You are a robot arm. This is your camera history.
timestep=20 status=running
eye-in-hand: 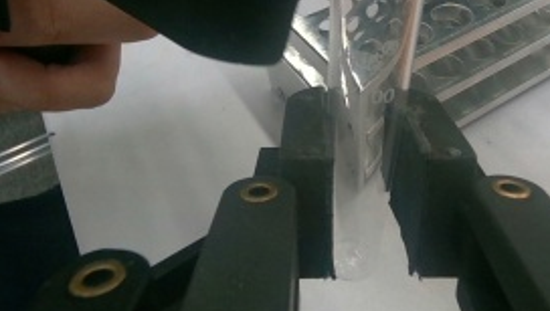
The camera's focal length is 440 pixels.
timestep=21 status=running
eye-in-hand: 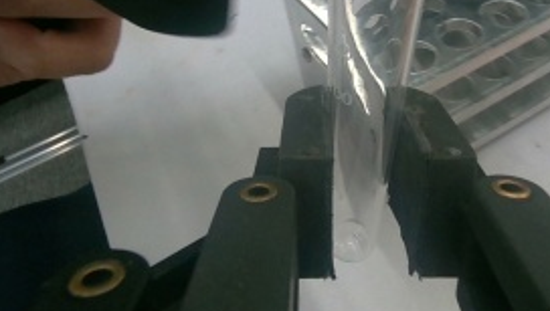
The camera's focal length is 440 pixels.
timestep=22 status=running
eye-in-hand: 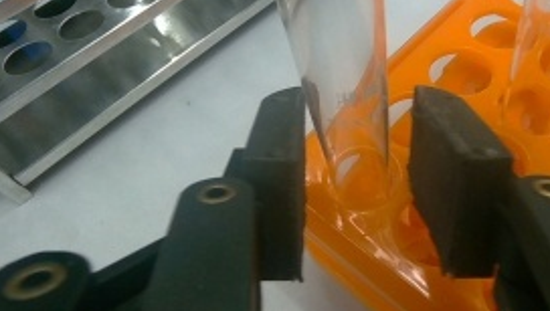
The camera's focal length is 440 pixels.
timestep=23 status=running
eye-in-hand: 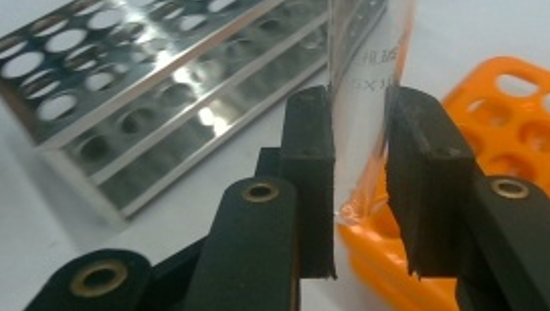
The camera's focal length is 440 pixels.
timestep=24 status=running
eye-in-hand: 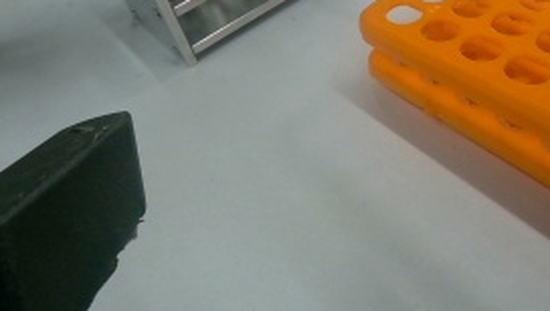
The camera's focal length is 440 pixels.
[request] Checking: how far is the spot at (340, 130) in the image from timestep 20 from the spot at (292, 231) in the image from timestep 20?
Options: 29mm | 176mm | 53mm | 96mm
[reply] 29mm
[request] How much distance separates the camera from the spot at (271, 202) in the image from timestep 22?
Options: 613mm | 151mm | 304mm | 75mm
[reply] 75mm
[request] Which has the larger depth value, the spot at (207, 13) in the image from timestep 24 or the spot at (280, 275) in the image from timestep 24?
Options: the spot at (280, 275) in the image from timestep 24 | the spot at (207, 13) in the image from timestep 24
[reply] the spot at (207, 13) in the image from timestep 24
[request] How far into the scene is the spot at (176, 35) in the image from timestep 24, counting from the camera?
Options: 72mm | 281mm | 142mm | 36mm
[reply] 281mm
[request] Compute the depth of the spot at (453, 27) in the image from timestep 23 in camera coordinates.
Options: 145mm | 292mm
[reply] 292mm
